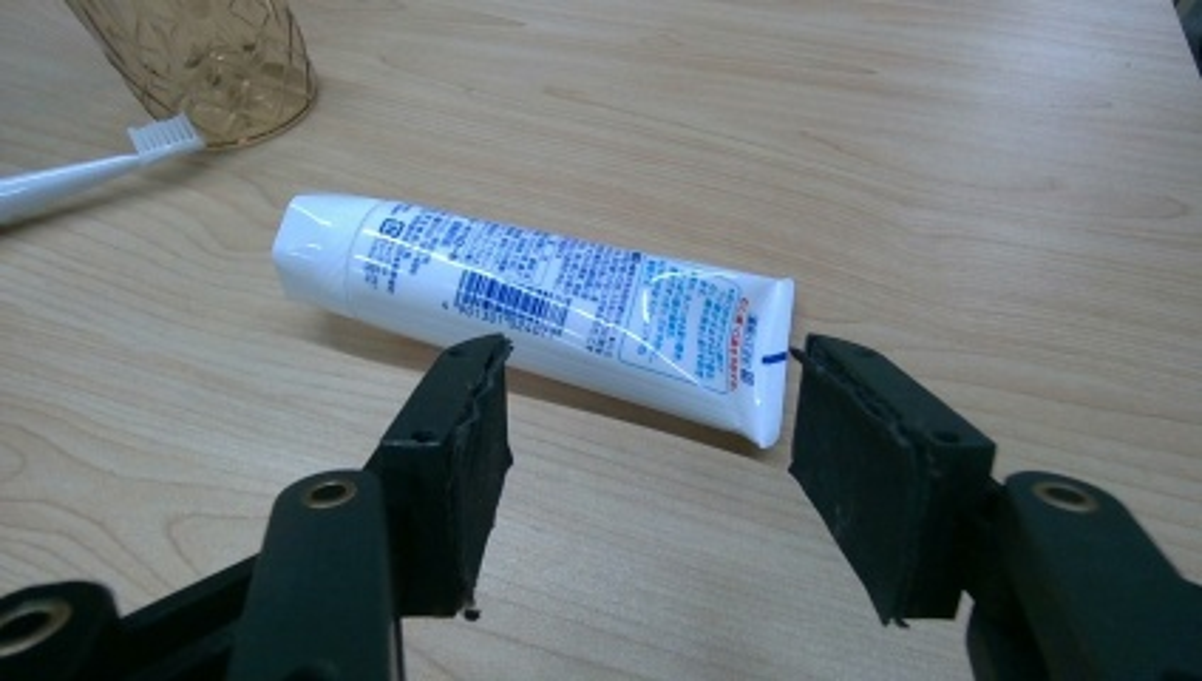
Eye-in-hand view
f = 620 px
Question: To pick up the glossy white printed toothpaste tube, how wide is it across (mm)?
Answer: Roughly 41 mm.

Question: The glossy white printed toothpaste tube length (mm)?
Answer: Roughly 154 mm.

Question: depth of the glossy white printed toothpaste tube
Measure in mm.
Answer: Roughly 173 mm.

